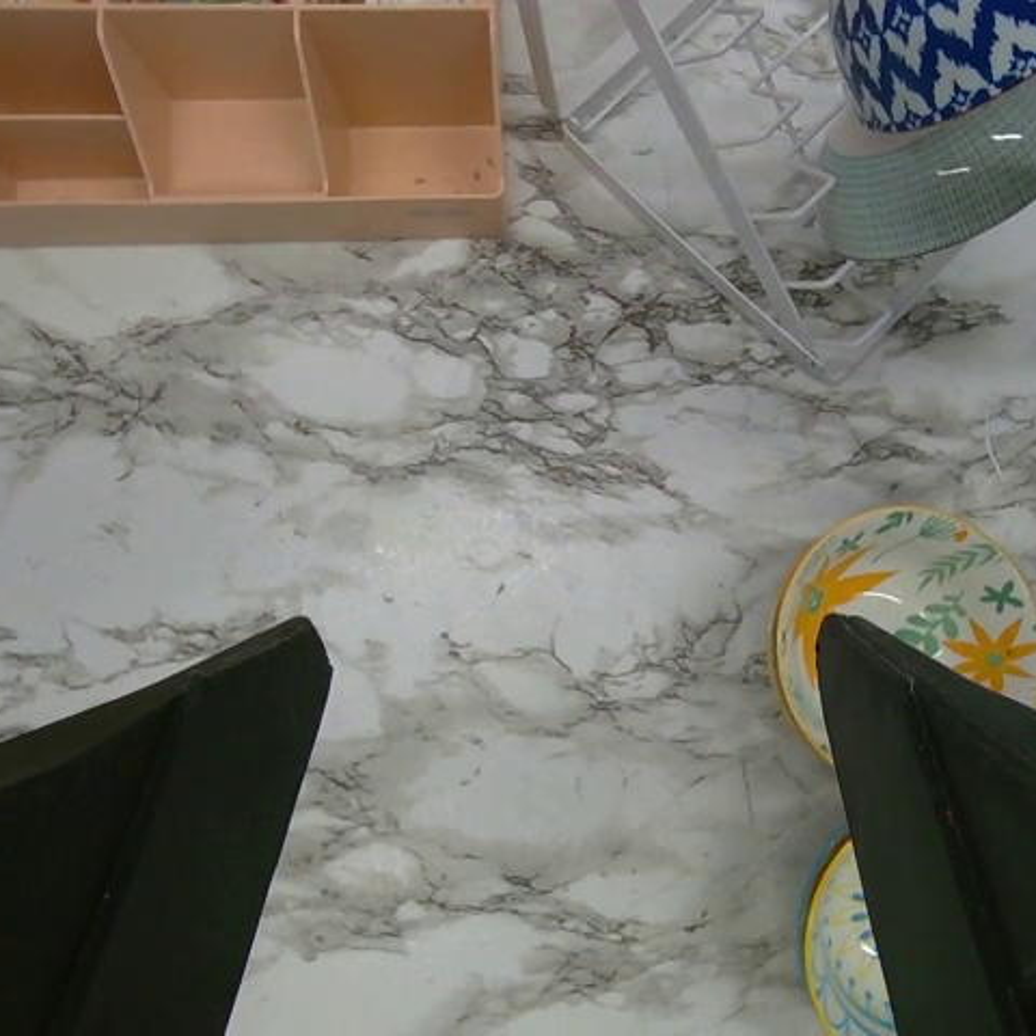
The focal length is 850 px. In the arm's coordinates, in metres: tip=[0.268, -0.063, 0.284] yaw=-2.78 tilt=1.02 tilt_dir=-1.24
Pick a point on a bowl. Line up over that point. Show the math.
Bowl: pixel (909, 195)
Where the gripper would land: (566, 648)
Gap right in the picture ~ 0.138 m
Gap up in the picture ~ 0.178 m
Picture right, in the arm's axes = (cos(yaw), sin(yaw)) = (cos(-2.78), sin(-2.78)) = (-0.935, -0.354)
Picture up, in the arm's axes = (-sin(yaw), cos(yaw)) = (0.354, -0.935)
Move = gap right * picture right + gap up * picture up = 0.138 * (-0.935, -0.354) + 0.178 * (0.354, -0.935) = (-0.066, -0.215) m
New position = tip + move = (0.268, -0.063) + (-0.066, -0.215) = (0.202, -0.278) m
Distance to move = sqrt((-0.066)**2 + (-0.215)**2) = 0.225 m
Already lined up (within 0.02 m)? 0.225 >= 0.02, so no
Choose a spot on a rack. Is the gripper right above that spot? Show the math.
Rack: pixel (717, 59)
Where the gripper would land: (566, 648)
Gap right in the picture ~ 0.083 m
Gap up in the picture ~ 0.317 m
Picture right, in the arm's axes = (cos(yaw), sin(yaw)) = (cos(-2.78), sin(-2.78)) = (-0.935, -0.354)
Picture up, in the arm's axes = (-sin(yaw), cos(yaw)) = (0.354, -0.935)
Move = gap right * picture right + gap up * picture up = 0.083 * (-0.935, -0.354) + 0.317 * (0.354, -0.935) = (0.035, -0.326) m
New position = tip + move = (0.268, -0.063) + (0.035, -0.326) = (0.303, -0.389) m
Distance to move = sqrt(0.035**2 + (-0.326)**2) = 0.328 m
Lined up (within 0.02 m)? 0.328 >= 0.02, so no
